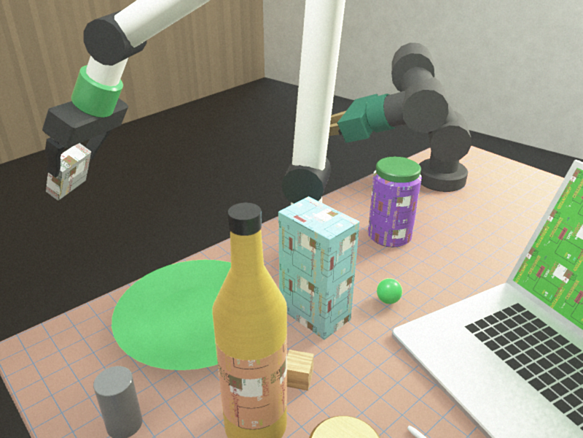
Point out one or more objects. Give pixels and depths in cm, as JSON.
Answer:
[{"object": "box", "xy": [317, 265], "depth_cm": 67.6}, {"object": "plate", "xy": [171, 315], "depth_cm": 76.9}]

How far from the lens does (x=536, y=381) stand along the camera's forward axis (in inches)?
25.78

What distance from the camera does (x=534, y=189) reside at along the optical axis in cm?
112.2

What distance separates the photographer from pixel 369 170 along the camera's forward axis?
3.114m

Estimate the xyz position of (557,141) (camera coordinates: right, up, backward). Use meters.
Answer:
(1.749, 0.510, -3.317)

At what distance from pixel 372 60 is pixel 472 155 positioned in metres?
2.903

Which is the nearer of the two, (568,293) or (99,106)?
(568,293)

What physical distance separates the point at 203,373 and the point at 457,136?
700 mm

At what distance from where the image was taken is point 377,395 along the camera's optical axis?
65.1 centimetres

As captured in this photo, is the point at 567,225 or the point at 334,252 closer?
the point at 334,252

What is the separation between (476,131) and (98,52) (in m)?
3.342

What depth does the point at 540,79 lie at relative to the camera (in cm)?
323.4

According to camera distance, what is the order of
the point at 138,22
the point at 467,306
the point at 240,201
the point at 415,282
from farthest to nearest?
the point at 240,201 > the point at 415,282 > the point at 467,306 > the point at 138,22

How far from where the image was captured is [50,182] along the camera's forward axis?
2.925 feet

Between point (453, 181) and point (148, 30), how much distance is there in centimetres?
69.2

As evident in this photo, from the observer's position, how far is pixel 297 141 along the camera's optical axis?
2.490ft

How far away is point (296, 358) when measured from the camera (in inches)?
26.00

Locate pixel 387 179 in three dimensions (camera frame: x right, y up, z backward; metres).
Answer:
(0.164, 0.067, -0.863)
